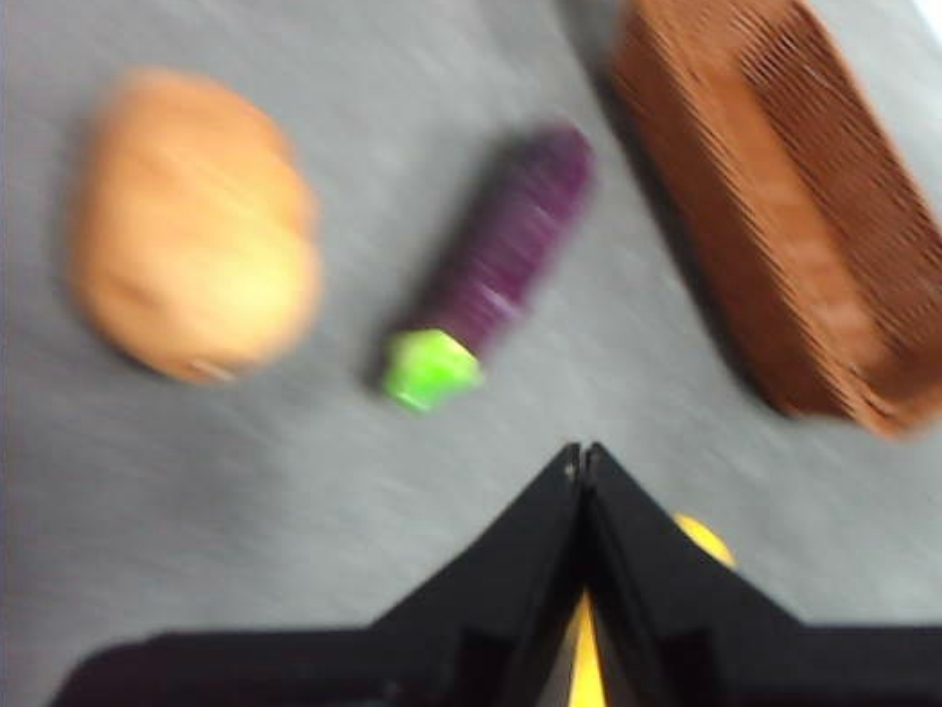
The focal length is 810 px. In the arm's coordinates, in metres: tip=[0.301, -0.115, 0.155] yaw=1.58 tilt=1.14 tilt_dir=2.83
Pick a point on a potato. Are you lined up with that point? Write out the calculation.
Potato: at (189, 225)
Where the gripper would land if lowered vertically: (284, 677)
Gap right in the image ≈ -0.066 m
Gap up in the image ≈ 0.099 m
Image right, in the arm's axes = (cos(yaw), sin(yaw)) = (cos(1.58), sin(1.58)) = (-0.009, 1.000)
Image up, in the arm's axes = (-sin(yaw), cos(yaw)) = (-1.000, -0.009)
Move = gap right × image right + gap up × image up = -0.066 × (-0.009, 1.000) + 0.099 × (-1.000, -0.009) = (-0.098, -0.067) m
Goal = tip + move = (0.301, -0.115) + (-0.098, -0.067) = (0.203, -0.182) m
Distance to move = √((-0.098)² + (-0.067)²) = 0.119 m
Lined up (within 0.02 m)? 0.119 ≥ 0.02, so no
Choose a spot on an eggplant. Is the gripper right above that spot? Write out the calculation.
Eggplant: at (497, 255)
Where the gripper would land if lowered vertically: (284, 677)
Gap right in the image ≈ 0.036 m
Gap up in the image ≈ 0.150 m
Image right, in the arm's axes = (cos(yaw), sin(yaw)) = (cos(1.58), sin(1.58)) = (-0.009, 1.000)
Image up, in the arm's axes = (-sin(yaw), cos(yaw)) = (-1.000, -0.009)
Move = gap right × image right + gap up × image up = 0.036 × (-0.009, 1.000) + 0.150 × (-1.000, -0.009) = (-0.150, 0.035) m
Goal = tip + move = (0.301, -0.115) + (-0.150, 0.035) = (0.151, -0.080) m
Distance to move = √((-0.150)² + 0.035²) = 0.154 m
Lined up (within 0.02 m)? 0.154 ≥ 0.02, so no
